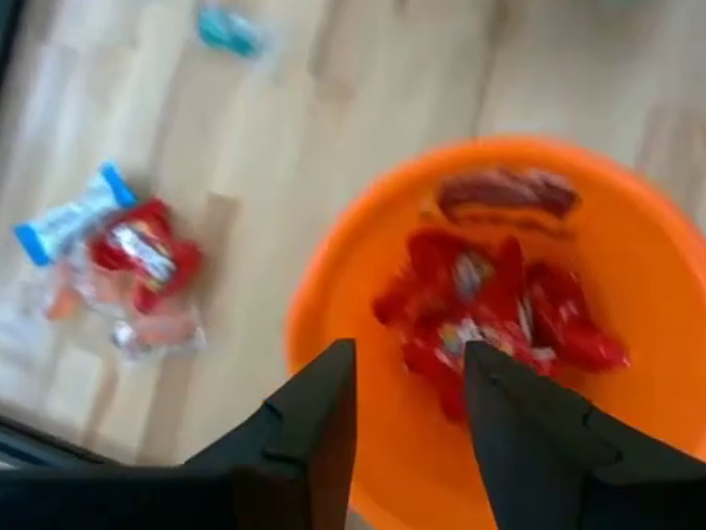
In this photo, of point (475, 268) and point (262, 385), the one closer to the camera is point (475, 268).
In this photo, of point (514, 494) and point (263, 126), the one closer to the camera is point (514, 494).
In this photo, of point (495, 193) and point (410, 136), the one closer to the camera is point (495, 193).
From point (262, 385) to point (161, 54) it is 0.247 m.
